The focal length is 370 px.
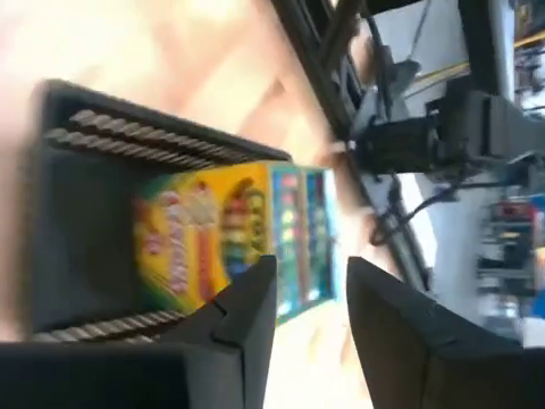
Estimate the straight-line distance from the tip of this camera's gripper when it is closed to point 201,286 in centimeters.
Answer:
9.4

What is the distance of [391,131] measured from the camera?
0.427 meters

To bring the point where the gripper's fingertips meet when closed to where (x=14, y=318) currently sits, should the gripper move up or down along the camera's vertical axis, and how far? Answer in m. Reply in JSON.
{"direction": "down", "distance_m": 0.032}

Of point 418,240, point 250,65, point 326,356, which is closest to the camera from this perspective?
point 250,65

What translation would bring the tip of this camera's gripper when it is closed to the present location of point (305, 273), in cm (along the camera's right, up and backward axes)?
(0.2, -1.4, -7.2)

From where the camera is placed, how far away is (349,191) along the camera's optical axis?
44.8 centimetres

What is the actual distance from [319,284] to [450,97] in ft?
0.978

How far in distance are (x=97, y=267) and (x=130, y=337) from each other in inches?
1.68

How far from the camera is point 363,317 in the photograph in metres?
0.090

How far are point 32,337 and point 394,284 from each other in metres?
0.169

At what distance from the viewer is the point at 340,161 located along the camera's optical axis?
43.0 centimetres

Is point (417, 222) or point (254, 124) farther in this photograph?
point (417, 222)

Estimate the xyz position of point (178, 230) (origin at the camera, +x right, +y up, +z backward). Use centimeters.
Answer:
(-4.9, -1.3, -19.5)

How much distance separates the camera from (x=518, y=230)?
13.978 ft

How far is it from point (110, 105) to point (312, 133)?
245 mm

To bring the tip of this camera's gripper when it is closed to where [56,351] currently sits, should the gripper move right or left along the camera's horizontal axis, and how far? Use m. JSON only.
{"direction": "left", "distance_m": 0.035}

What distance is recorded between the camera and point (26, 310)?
171 mm

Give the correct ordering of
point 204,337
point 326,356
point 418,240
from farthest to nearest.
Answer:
point 418,240 → point 326,356 → point 204,337

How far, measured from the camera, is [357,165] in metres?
0.422

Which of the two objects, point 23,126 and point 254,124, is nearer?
point 23,126

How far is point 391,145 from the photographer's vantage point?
0.423 meters

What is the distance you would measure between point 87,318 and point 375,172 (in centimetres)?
35.1

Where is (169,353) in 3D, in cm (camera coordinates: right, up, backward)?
(-1.0, -1.4, -3.5)

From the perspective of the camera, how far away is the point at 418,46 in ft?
11.923

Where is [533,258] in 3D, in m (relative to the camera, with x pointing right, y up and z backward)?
(3.026, -0.626, -4.129)

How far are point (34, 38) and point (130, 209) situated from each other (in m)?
0.095

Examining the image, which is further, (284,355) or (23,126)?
(284,355)
